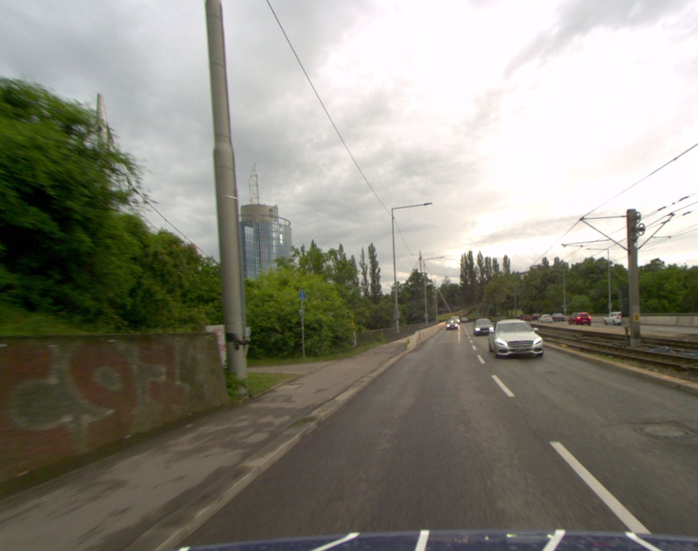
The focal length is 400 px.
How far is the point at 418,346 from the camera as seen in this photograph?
933 inches

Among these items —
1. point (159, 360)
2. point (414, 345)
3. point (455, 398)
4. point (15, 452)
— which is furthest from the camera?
point (414, 345)

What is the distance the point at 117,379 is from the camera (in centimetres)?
552

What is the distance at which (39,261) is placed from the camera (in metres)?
7.34

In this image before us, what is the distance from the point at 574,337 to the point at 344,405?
21.3 meters

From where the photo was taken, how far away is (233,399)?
306 inches

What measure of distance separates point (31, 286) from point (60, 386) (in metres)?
3.15

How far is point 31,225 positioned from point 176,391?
2.83m

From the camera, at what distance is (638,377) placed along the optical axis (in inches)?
323

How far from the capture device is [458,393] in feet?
27.5

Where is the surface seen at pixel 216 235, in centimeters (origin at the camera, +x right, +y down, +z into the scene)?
(-246, -71, 869)

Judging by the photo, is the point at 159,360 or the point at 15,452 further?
the point at 159,360

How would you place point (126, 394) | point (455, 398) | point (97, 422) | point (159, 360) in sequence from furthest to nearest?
1. point (455, 398)
2. point (159, 360)
3. point (126, 394)
4. point (97, 422)

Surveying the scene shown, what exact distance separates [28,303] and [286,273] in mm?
14223

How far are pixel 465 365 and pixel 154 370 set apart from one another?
31.9ft

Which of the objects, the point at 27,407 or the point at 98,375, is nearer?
the point at 27,407

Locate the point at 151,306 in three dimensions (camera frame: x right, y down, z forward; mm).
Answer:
(-5175, 947, 12163)

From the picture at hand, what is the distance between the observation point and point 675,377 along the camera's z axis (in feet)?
27.9

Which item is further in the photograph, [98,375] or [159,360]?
[159,360]

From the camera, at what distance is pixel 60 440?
15.2 ft

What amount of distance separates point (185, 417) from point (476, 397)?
530 centimetres

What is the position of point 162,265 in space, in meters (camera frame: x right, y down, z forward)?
(-4.23, -0.14, 10.66)

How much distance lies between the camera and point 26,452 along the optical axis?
14.0ft
